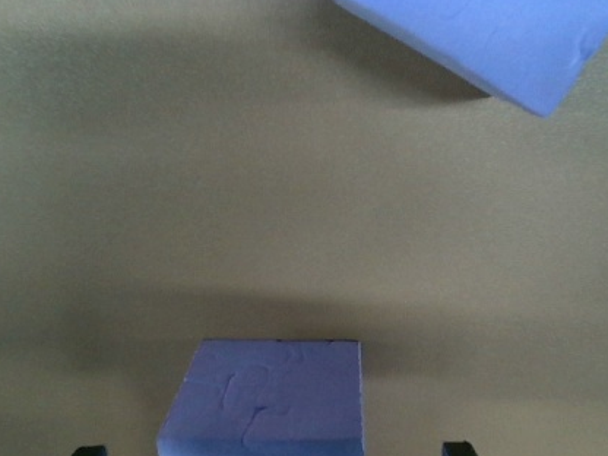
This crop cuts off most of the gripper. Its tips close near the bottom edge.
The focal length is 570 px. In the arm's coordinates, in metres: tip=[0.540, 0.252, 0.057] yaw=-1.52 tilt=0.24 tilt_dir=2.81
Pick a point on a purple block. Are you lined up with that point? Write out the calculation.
Purple block: pixel (260, 436)
Spot straight below the gripper: (277, 450)
Gap right in the picture ≈ -0.005 m
Gap up in the picture ≈ 0.004 m
Picture right, in the arm's axes = (cos(yaw), sin(yaw)) = (cos(-1.52), sin(-1.52)) = (0.051, -0.999)
Picture up, in the arm's axes = (-sin(yaw), cos(yaw)) = (0.999, 0.051)
Move = gap right × picture right + gap up × picture up = -0.005 × (0.051, -0.999) + 0.004 × (0.999, 0.051) = (0.004, 0.005) m
New position = tip + move = (0.540, 0.252) + (0.004, 0.005) = (0.544, 0.257) m
Length of the move = √(0.004² + 0.005²) = 0.006 m
Lined up (within 0.02 m)? 0.006 < 0.02, so yes
